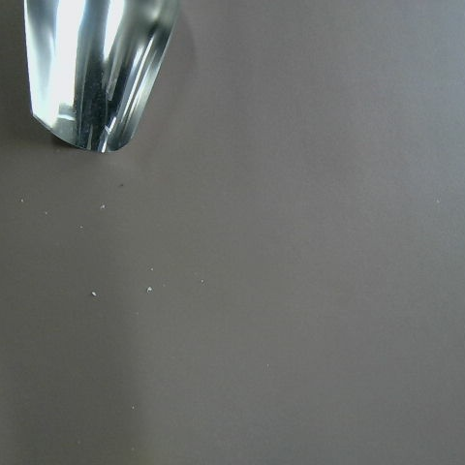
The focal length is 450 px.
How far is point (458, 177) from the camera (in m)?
0.33
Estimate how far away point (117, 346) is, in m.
0.32
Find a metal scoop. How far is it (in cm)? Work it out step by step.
Location: (97, 68)
Endpoints: (28, 76), (157, 76)
Span in the image = 157 − 28 = 129 px
Physical span ≈ 8.2 cm
Depth = focal length × physical span / span in the image = 450 × 8.2 / 129 = 28.6 cm
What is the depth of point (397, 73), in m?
0.33
